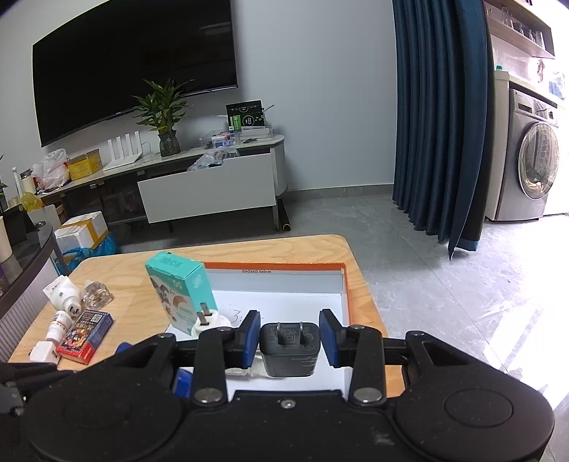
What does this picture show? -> A black gripper holds a dark rounded object above a white open container on a wooden table, in a room with a wall-mounted screen, a dark blue curtain and a front-loading washing machine.
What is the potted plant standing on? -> The potted plant is on the long cabinet below the wall-mounted screen.
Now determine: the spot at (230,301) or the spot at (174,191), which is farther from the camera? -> The spot at (174,191)
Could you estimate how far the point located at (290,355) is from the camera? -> About 11.3 centimetres
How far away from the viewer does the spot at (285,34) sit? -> About 121.7 centimetres
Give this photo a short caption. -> Robot gripper over a cluttered table
